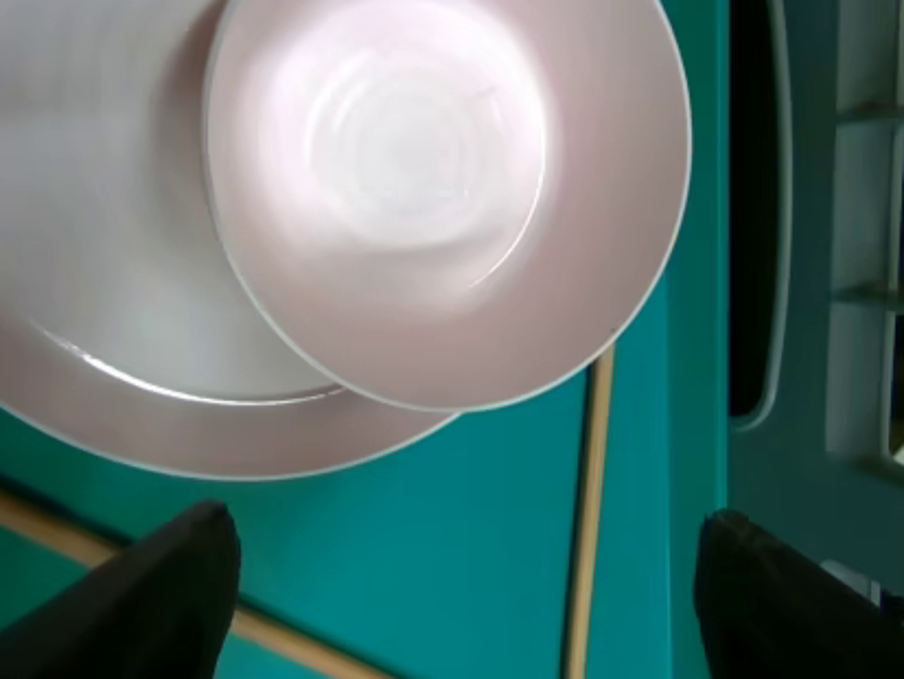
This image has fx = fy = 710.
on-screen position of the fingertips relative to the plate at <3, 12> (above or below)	below
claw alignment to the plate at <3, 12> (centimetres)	10.3 left, then 5.8 up
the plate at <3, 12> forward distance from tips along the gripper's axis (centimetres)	9.6
